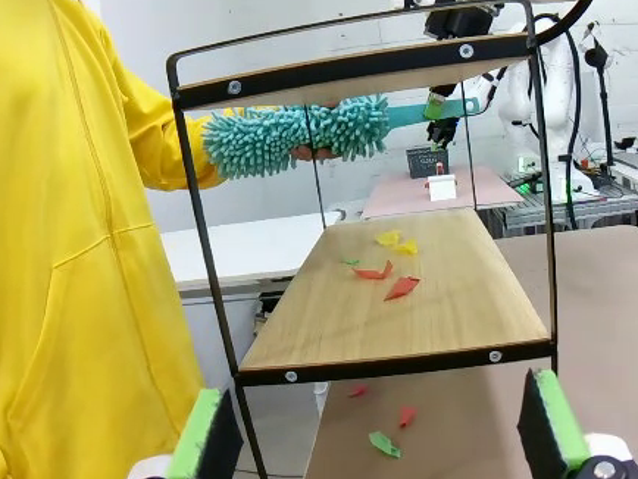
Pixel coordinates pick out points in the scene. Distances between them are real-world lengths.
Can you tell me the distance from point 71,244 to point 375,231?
0.343 meters

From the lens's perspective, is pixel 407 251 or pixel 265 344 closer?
pixel 265 344

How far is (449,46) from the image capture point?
262mm

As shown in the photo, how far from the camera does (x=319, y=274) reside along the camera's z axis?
0.500 metres

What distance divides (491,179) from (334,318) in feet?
6.738

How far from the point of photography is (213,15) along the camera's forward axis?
3048 millimetres

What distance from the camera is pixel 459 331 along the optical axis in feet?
1.096

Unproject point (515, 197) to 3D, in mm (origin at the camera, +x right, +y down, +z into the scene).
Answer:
(728, -155, 1885)

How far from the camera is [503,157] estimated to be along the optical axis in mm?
3151

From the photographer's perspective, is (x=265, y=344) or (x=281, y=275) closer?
(x=265, y=344)

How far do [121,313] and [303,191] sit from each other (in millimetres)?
3229

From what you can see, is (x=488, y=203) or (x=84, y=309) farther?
(x=488, y=203)

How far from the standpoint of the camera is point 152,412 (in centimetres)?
55.4

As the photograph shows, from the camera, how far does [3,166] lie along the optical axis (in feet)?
1.341

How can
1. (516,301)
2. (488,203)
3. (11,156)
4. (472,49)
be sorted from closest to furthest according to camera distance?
(472,49), (516,301), (11,156), (488,203)

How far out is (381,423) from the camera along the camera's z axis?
0.518 m

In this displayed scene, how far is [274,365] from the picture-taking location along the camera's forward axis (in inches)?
13.06

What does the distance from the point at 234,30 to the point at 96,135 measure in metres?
3.183

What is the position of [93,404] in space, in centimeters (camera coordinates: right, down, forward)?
(-22.4, 16.4, 47.9)

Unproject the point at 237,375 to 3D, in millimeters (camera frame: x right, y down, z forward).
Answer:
(-53, 87, 332)

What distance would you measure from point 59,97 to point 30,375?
268 mm

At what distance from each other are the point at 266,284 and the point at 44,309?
0.766 m

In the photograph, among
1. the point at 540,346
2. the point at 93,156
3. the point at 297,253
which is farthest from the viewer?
the point at 297,253
